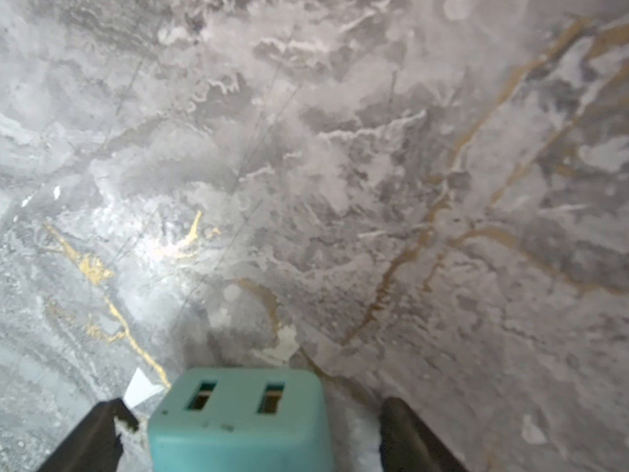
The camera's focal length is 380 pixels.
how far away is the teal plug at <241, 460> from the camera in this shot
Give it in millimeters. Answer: The depth is 82 millimeters.
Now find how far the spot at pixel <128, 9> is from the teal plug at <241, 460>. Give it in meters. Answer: My estimate is 0.10 meters.
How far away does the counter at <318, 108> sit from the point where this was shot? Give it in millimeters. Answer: Around 87 millimeters.
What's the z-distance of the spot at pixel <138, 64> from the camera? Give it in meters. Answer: I'd say 0.09 meters.
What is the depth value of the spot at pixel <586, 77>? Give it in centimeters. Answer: Estimated at 8 centimeters.
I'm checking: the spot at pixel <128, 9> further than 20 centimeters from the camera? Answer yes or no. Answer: no
